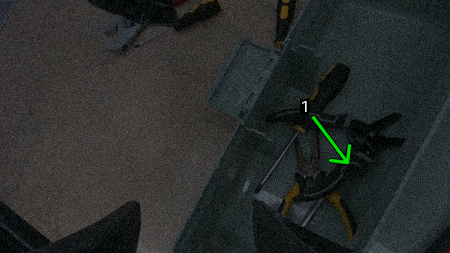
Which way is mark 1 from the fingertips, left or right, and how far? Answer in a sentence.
Centering the tool tip on mark 1 calls for a sideways translation of 7.0 in to the right.

